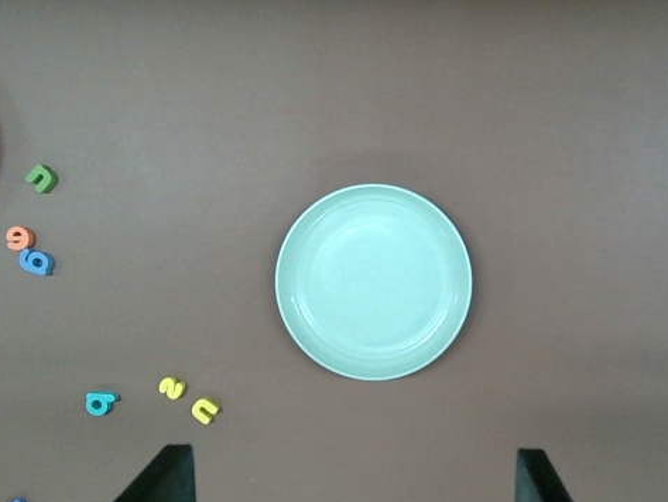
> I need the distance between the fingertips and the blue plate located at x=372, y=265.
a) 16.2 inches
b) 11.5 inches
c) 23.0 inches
a
